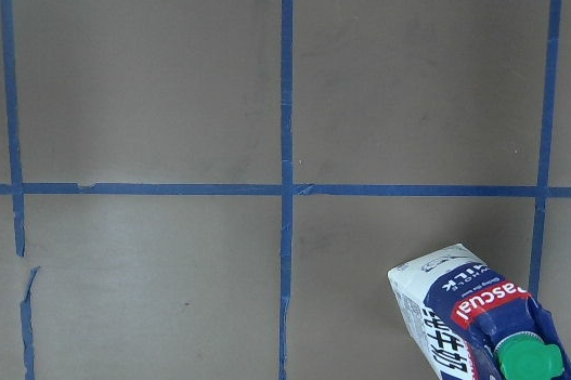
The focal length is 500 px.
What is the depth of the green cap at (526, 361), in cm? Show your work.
True span ≈ 3.5 cm
Endpoints: (502, 370), (559, 350)
Apparent span = sqrt((559 - 502)^2 + (370 - 350)^2) = 60 px
Distance = focal length * true span / apparent span = 500 * 3.5 / 60 = 29.2 cm
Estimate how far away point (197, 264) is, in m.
0.471
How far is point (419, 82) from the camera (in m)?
0.451
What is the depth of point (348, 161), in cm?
46.0
